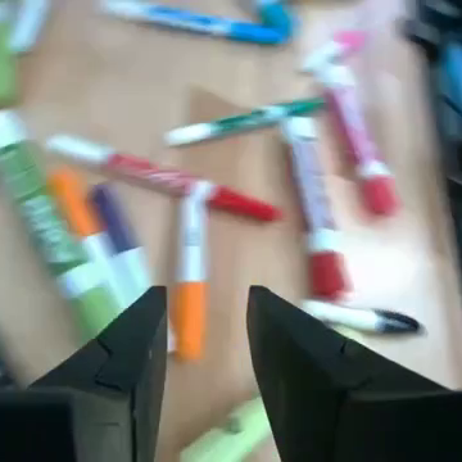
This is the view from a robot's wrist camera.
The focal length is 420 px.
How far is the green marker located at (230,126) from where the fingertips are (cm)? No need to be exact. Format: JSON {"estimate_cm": 18}
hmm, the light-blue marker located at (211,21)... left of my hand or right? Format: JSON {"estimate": "right"}
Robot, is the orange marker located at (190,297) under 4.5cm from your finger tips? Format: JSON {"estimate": false}
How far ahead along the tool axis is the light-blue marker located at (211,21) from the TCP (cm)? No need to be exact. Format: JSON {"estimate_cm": 22}
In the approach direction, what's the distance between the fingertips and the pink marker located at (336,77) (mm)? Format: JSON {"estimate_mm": 235}
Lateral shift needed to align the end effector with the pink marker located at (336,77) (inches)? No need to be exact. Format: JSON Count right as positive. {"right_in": 4}
